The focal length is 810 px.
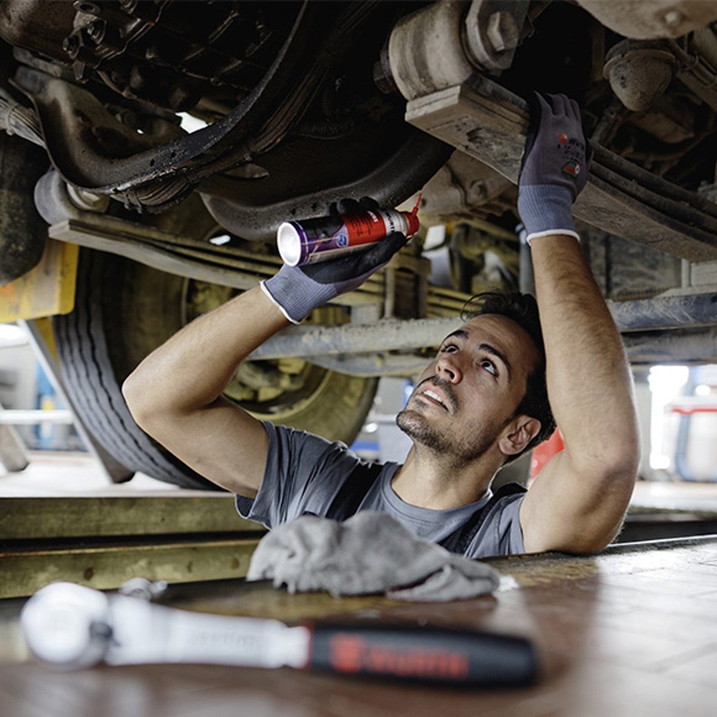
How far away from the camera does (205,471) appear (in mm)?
1831

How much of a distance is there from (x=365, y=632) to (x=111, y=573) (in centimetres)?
222

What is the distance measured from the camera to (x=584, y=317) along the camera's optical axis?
1435mm

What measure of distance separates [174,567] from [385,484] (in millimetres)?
1375

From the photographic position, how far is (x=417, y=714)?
0.63 metres

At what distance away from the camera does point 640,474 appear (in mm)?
9086

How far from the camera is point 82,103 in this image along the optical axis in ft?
6.73

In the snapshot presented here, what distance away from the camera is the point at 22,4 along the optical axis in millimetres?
1725

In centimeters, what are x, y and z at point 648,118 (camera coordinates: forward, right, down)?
(240, 86, -71)

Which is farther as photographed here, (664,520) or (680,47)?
(664,520)

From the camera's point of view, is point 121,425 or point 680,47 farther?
point 121,425

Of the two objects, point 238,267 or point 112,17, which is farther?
point 238,267

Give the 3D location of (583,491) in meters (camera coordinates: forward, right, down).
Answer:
(1.38, 0.38, 0.23)

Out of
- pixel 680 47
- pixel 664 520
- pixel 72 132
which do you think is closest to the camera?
pixel 680 47

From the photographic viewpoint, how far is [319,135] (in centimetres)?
174

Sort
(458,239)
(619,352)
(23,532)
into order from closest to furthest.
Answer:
(619,352) → (23,532) → (458,239)

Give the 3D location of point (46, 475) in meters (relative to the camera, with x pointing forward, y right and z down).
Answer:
(4.29, -1.65, 0.62)

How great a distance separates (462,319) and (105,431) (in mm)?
1575

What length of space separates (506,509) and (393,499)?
242 millimetres

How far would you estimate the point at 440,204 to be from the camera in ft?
7.41

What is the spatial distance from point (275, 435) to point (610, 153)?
96 cm

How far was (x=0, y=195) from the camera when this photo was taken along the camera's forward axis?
2396 millimetres

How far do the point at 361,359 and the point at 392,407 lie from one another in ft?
18.1
